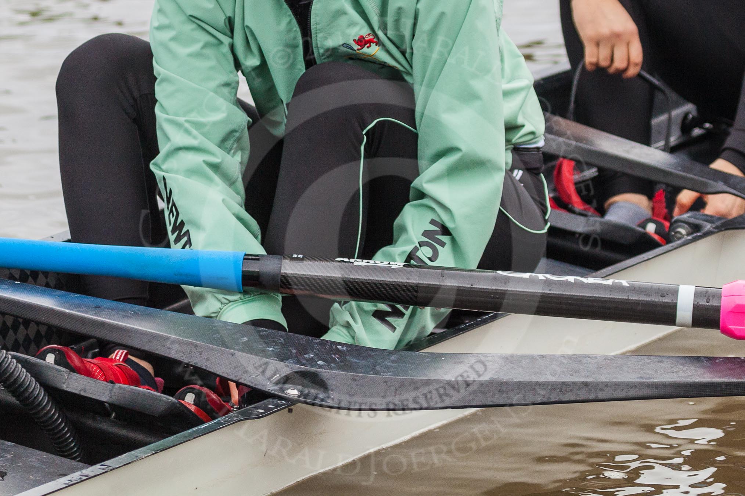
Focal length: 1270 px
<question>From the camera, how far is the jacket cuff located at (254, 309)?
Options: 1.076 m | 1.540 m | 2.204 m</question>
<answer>1.540 m</answer>
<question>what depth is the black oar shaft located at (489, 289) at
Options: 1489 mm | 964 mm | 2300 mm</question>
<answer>1489 mm</answer>
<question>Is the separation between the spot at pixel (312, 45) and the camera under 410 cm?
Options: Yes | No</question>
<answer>Yes</answer>
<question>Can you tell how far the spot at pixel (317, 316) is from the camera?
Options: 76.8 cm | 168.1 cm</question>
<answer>168.1 cm</answer>
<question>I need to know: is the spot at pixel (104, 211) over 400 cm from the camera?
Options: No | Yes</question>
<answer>No</answer>
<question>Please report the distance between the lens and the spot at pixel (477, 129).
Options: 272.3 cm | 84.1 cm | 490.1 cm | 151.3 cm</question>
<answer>151.3 cm</answer>
